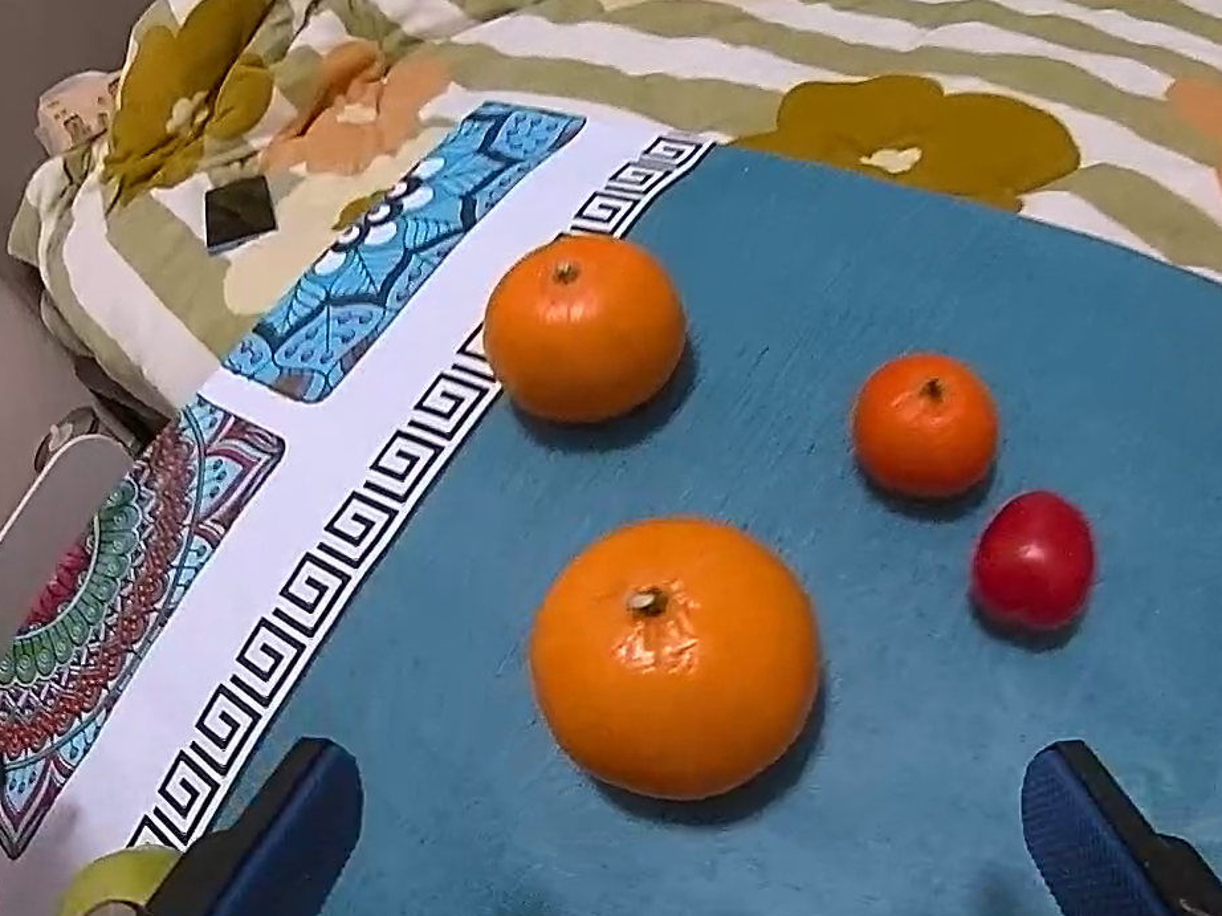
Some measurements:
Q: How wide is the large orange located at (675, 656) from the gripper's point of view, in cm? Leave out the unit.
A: 5.8
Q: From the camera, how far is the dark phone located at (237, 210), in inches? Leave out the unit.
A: 27.8
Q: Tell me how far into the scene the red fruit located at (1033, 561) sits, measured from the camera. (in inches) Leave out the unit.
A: 6.8
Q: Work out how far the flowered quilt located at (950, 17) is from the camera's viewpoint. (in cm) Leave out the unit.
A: 68.7
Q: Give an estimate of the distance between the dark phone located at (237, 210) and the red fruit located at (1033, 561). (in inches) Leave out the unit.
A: 32.8
